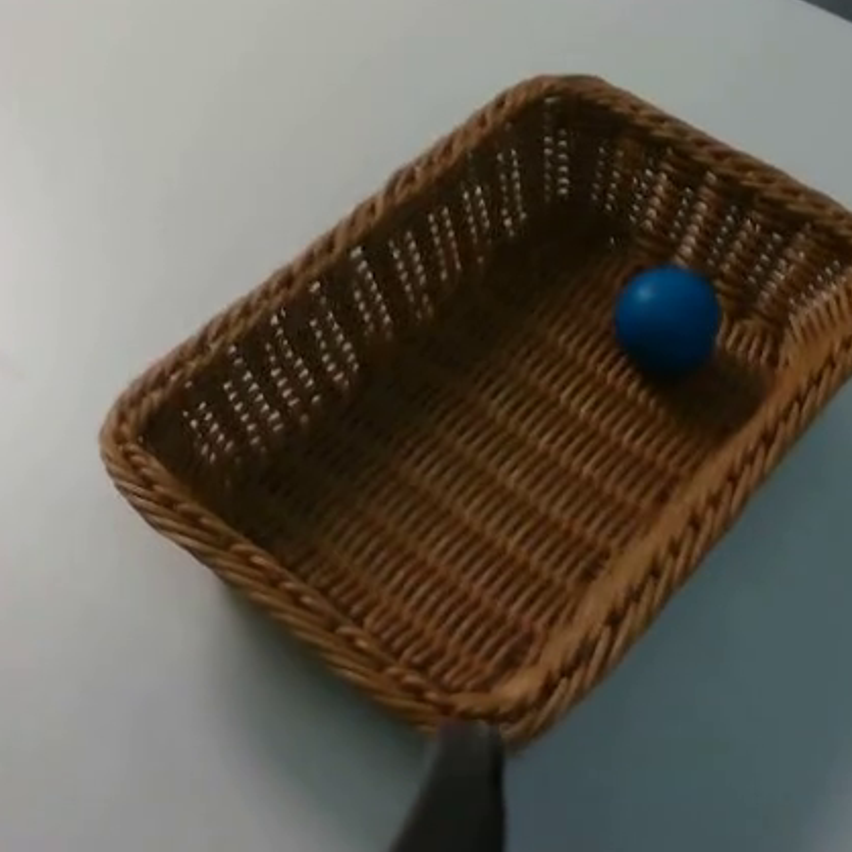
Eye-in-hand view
Jaw opening for the blue ball at [669, 312], in centimeters?
Answer:
About 4.3 cm
Compute the norm of the vector from the basket at [410, 445] to the blue ball at [669, 312]. In centimeters, please.
Answer:
About 12.1 cm
Let me know the depth of the basket at [410, 445]. In centimeters, please.
Answer:
About 51.9 cm
